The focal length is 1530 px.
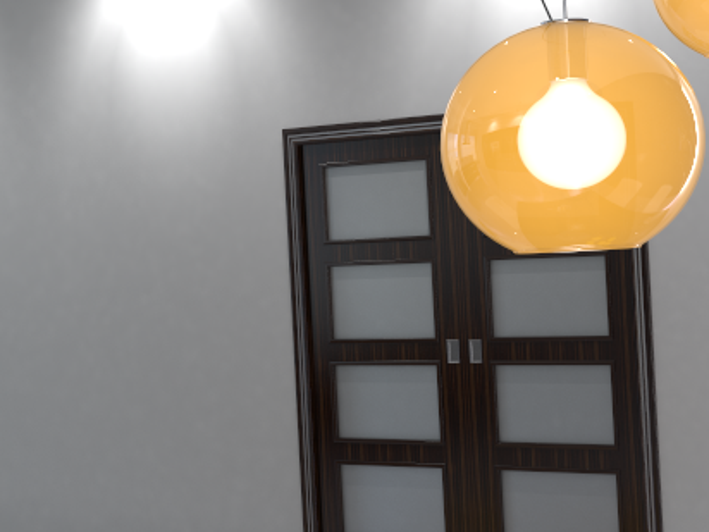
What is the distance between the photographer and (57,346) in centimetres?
785

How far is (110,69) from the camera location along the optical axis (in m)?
7.58

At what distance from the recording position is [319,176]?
6963 mm

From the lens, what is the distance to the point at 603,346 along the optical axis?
624cm

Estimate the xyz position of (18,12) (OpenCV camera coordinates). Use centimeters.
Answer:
(-172, -130, 789)

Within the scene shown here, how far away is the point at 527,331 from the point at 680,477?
0.89 m

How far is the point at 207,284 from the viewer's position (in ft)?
24.0

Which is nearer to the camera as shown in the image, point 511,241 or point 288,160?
point 511,241

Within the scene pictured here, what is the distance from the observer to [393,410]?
683cm

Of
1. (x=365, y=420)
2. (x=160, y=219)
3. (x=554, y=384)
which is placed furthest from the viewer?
(x=160, y=219)

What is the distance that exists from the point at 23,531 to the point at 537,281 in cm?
324

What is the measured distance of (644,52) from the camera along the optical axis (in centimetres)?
195

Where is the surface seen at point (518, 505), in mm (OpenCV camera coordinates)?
(703, 1021, 6508)

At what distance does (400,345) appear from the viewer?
6.77 metres

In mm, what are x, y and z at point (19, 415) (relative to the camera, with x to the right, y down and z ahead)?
(-1725, 772, 8014)

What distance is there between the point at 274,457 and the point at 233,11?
82.2 inches

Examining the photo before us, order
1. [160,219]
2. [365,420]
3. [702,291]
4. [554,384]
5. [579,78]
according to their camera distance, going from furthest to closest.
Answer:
[160,219], [365,420], [554,384], [702,291], [579,78]

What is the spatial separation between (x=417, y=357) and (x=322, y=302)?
0.55 metres

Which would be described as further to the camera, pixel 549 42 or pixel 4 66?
pixel 4 66

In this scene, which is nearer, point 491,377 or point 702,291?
point 702,291

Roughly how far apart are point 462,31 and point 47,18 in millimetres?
2397

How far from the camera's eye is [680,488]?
6071 mm

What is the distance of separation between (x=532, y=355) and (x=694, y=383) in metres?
0.73
